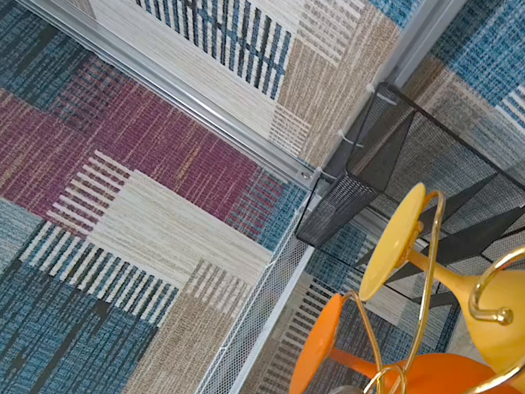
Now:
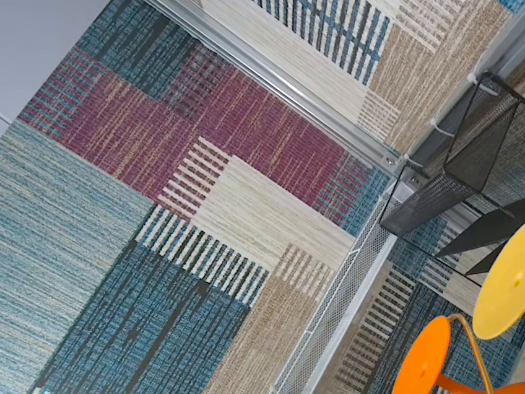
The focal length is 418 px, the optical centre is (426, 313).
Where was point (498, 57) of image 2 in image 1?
[391, 68]
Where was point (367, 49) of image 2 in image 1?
[272, 63]
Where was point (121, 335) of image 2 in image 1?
[3, 364]
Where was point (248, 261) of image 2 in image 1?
[154, 279]
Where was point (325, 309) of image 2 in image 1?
[241, 324]
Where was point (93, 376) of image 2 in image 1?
out of view
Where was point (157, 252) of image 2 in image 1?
[47, 272]
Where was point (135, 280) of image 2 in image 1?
[20, 303]
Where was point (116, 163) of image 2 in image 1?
out of view
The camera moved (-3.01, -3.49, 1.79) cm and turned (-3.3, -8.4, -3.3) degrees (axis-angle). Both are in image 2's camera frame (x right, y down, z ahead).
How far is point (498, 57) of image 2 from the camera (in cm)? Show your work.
Same point in image 1: (391, 68)
Lens distortion: small, but non-square pixels can throw off triangulation
Depth ≈ 43.8 cm
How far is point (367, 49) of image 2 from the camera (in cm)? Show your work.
Same point in image 1: (272, 63)
Lens distortion: small, but non-square pixels can throw off triangulation
Depth ≈ 59.9 cm
